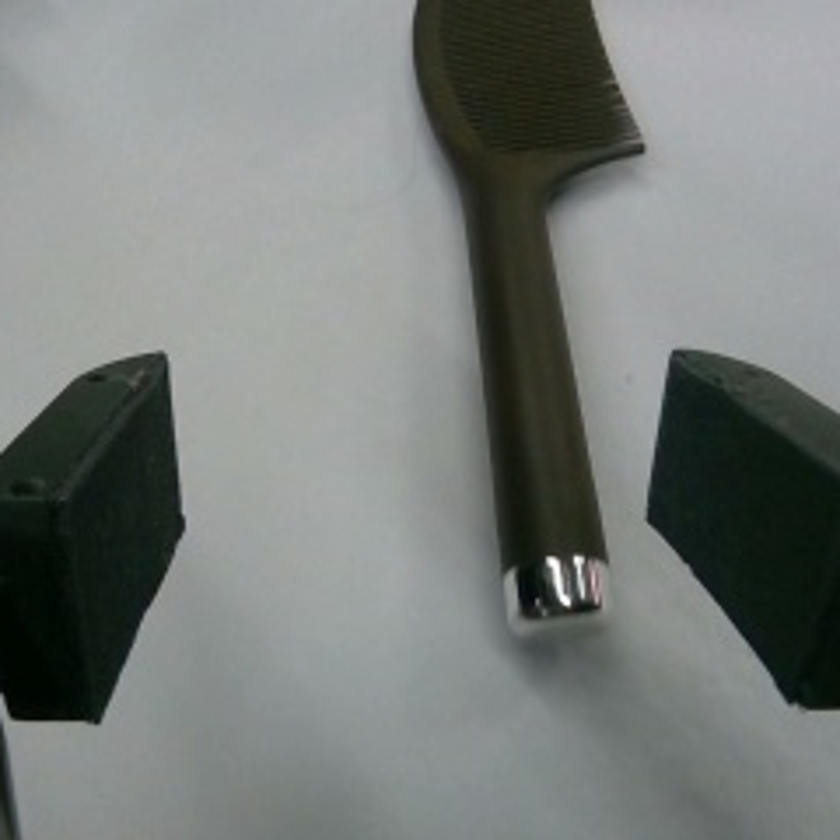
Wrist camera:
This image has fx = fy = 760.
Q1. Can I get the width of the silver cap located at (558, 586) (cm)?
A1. about 1.7 centimeters

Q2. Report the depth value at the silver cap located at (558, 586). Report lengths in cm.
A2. about 13.0 centimeters

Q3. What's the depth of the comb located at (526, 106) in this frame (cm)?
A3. about 19.9 centimeters

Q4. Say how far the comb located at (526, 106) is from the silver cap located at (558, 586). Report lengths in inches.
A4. about 5.1 inches

